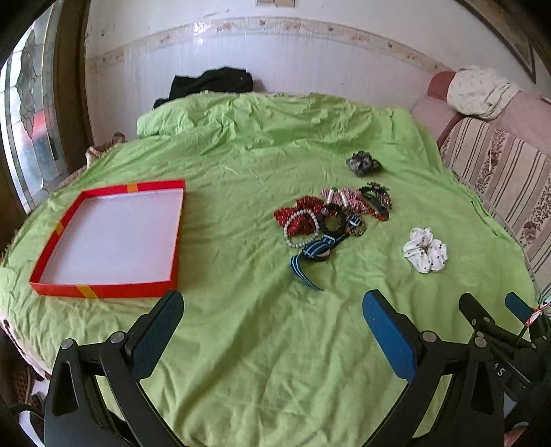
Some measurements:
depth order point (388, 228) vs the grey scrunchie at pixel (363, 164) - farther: The grey scrunchie at pixel (363, 164)
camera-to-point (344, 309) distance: 221 mm
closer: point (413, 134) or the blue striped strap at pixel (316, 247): The blue striped strap at pixel (316, 247)
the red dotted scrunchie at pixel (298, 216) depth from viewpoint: 329 mm
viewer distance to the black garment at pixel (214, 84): 648 mm
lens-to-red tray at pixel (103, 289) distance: 185 mm
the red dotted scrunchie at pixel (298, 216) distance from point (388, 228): 184 mm
